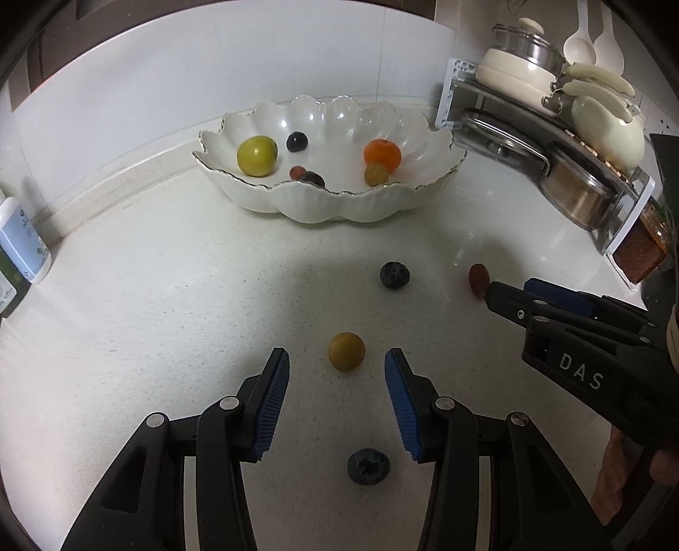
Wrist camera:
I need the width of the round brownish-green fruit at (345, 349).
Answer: About 0.9 inches across.
